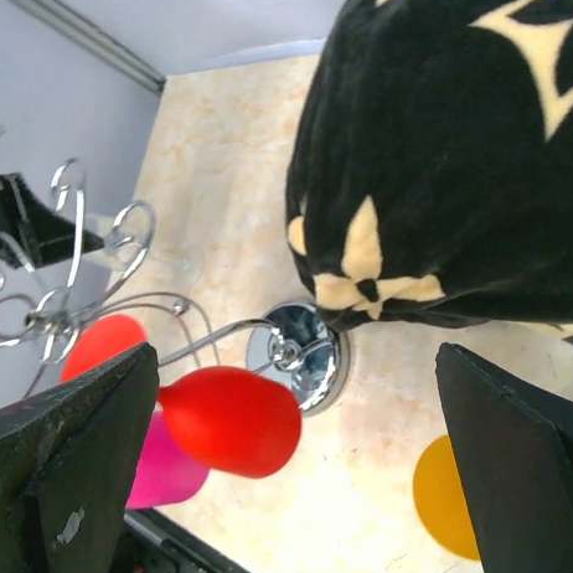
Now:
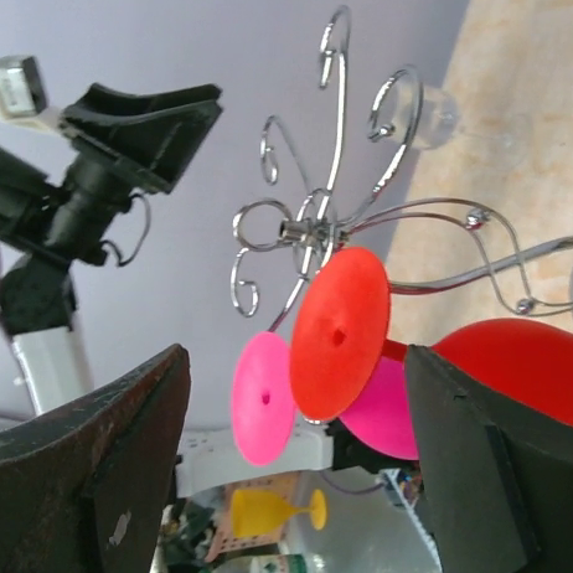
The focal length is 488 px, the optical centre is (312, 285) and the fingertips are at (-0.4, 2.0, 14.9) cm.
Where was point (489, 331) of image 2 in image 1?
[207, 372]
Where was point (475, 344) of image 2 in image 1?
[202, 386]
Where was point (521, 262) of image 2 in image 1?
[213, 340]
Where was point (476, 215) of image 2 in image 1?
[181, 304]
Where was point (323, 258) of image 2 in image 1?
[68, 342]
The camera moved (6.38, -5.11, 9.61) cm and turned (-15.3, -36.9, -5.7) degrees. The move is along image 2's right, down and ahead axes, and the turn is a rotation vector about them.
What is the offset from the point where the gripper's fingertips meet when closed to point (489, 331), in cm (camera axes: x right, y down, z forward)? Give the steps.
Same point in image 1: (207, 372)
Lens distortion: small
Corrected for the turn = (207, 372) rotated by (15.3, 36.9, 5.7) degrees = (536, 243)
Parallax in y = 243 - 331 = -88 px
Pixels from centre = 243 - 285 = -42 px
Depth = (focal length * move down - pixels from centre * move ahead) / parallax = (488 * (-5.11) - (-42) * 9.61) / (-88) = (-2493.68 - (-403.62)) / (-88) = -2090.06 / (-88) = 23.8 cm
Right of the camera = (x - centre x) * depth / focal length = (489 - 312) * 23.8 / 488 = 8.6 cm
Down from the camera = (y - centre y) * depth / focal length = (331 - 285) * 23.8 / 488 = 2.2 cm
Offset = (right, down, depth) - fingertips = (8.6, 2.2, 23.8) - (-0.4, 2.0, 14.9) = (9.0, 0.2, 8.9) cm
Is that point where the fingertips would close? no
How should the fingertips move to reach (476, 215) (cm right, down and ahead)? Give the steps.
Same point in image 1: (181, 304)
Lens distortion: small
Corrected for the turn = (181, 304) rotated by (15.3, 36.9, 5.7) degrees = (516, 168)
Parallax in y = 168 - 215 = -47 px
Pixels from centre = 168 - 285 = -117 px
Depth = (focal length * move down - pixels from centre * move ahead) / parallax = (488 * (-5.11) - (-117) * 9.61) / (-47) = (-2493.68 - (-1124.37)) / (-47) = -1369.31 / (-47) = 29.1 cm
Right of the camera = (x - centre x) * depth / focal length = (476 - 312) * 29.1 / 488 = 9.8 cm
Down from the camera = (y - centre y) * depth / focal length = (215 - 285) * 29.1 / 488 = -4.2 cm
Offset = (right, down, depth) - fingertips = (9.8, -4.2, 29.1) - (-0.4, 2.0, 14.9) = (10.2, -6.2, 14.2) cm
Is that point where the fingertips would close? no
